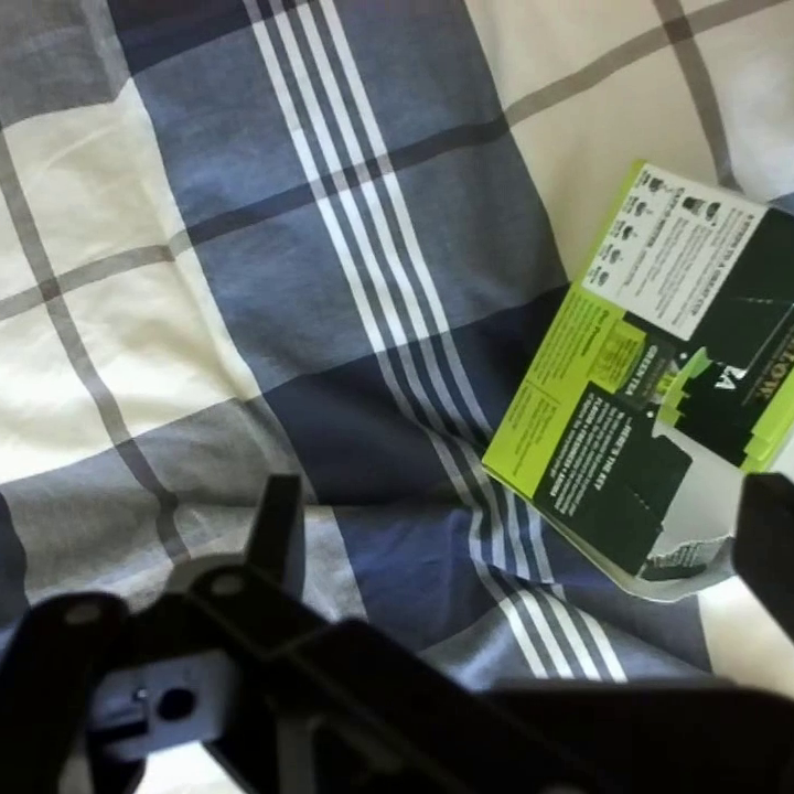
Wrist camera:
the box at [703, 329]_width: 9.6 centimeters
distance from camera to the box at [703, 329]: 26.7 centimeters
